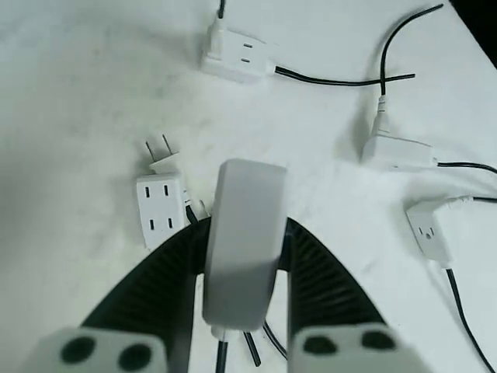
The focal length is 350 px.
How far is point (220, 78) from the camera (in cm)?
27.1
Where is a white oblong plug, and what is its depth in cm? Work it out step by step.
Pixel: (245, 263)
Opposite edges: (232, 329), (257, 162)
Apparent span = √((257 − 232)² + (329 − 162)²) = 169 px
Real span ≈ 5.6 cm
Distance = focal length × real span / apparent span = 350 × 5.6 / 169 = 11.6 cm
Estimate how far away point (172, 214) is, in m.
0.227
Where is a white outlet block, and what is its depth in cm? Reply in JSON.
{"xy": [162, 206], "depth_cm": 22.6}
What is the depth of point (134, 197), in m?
0.244
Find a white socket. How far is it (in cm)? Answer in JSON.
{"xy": [238, 57], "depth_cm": 25.4}
